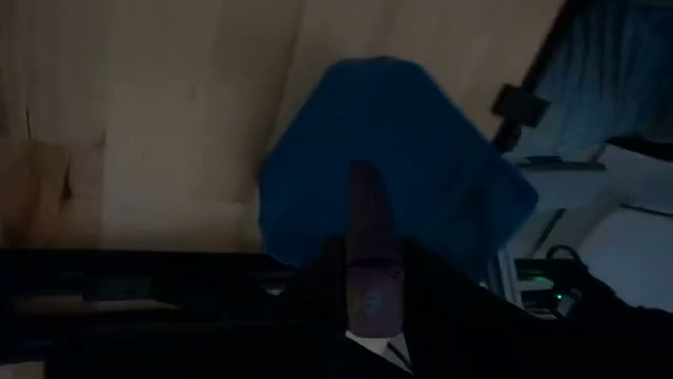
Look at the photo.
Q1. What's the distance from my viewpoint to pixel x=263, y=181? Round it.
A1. roughly 23 cm

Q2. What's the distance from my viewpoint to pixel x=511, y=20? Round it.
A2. roughly 25 cm

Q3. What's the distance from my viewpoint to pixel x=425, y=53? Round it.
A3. roughly 24 cm

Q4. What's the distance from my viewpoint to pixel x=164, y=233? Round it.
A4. roughly 23 cm

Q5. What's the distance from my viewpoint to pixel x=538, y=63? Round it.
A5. roughly 28 cm

